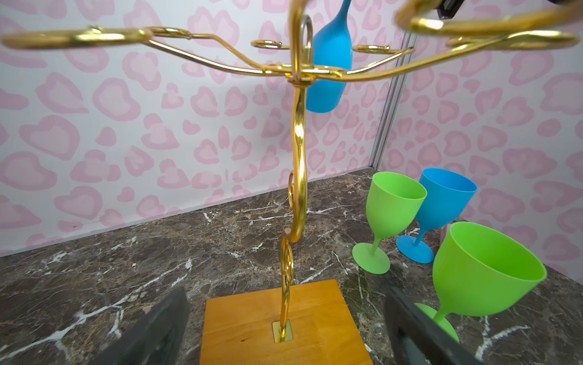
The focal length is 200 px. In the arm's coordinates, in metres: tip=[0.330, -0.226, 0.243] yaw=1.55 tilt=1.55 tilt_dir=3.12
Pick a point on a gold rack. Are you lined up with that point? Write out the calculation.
Gold rack: at (521, 32)
Spot straight below the gripper: below the picture
Error right in the picture ≈ 0.090 m
Error up in the picture ≈ 0.040 m
Picture right, in the arm's axes = (cos(yaw), sin(yaw)) = (cos(1.55), sin(1.55)) = (0.021, 1.000)
Picture up, in the arm's axes = (-sin(yaw), cos(yaw)) = (-1.000, 0.021)
Move = error right · picture right + error up · picture up = 0.090 · (0.021, 1.000) + 0.040 · (-1.000, 0.021) = (-0.038, 0.091) m
Target = tip + move = (0.330, -0.226) + (-0.038, 0.091) = (0.292, -0.135) m
Length of the move = √((-0.038)² + 0.091²) = 0.099 m
Lined up (within 0.02 m)? 0.099 ≥ 0.02, so no
